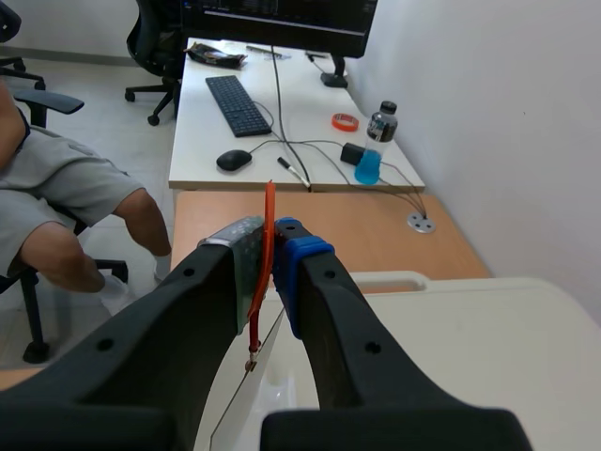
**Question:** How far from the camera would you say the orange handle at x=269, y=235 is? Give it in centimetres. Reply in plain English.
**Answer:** Approximately 12.1 centimetres.

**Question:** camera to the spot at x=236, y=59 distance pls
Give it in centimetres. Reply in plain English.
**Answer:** Approximately 141.2 centimetres.

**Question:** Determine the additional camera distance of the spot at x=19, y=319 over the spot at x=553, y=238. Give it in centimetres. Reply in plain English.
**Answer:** 63.1 centimetres behind.

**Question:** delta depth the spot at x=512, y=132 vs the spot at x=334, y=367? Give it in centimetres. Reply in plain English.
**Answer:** The spot at x=512, y=132 is 70.2 centimetres farther back.

